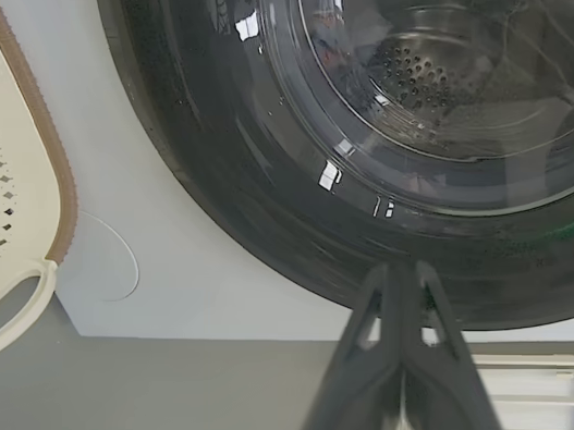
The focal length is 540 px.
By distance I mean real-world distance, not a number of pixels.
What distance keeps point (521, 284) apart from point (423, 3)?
0.701 feet

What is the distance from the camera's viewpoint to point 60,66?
1.404ft

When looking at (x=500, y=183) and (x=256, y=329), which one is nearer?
(x=500, y=183)

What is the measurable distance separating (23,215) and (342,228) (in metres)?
0.234

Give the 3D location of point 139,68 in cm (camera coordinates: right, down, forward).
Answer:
(-9.2, -9.5, 36.7)

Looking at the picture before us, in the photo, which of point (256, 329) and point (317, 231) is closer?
point (317, 231)

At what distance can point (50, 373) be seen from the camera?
596 millimetres

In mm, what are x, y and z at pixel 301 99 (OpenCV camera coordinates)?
(10, -84, 397)

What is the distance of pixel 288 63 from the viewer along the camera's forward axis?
389 millimetres

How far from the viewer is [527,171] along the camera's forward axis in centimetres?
36.4

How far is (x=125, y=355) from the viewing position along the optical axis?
27.57 inches

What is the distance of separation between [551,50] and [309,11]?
0.560 feet

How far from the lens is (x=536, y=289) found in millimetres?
363

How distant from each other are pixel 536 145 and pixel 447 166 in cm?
6.9

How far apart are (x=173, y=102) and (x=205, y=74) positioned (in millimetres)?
30

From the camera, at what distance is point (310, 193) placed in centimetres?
39.5

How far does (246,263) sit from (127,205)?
4.27 inches

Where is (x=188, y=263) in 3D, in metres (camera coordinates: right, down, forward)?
(-0.082, 0.043, 0.501)

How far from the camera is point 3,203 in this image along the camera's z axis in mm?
450

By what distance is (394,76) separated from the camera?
1.247 ft

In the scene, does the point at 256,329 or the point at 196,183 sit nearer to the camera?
the point at 196,183
